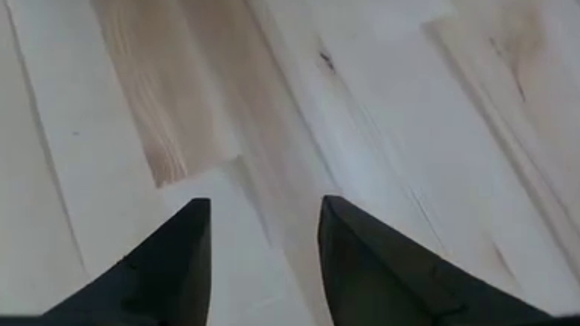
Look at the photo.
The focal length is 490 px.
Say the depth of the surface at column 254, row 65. ~24.0 cm
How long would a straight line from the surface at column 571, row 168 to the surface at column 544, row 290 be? ~5.6 cm
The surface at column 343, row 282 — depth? ~9.4 cm
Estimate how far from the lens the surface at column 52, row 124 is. ~22.6 cm
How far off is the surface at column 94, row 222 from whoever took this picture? ~21.5 cm
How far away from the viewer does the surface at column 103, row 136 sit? ~22.6 cm
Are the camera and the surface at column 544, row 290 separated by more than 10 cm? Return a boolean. true
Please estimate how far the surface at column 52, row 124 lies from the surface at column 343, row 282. ~18.7 cm
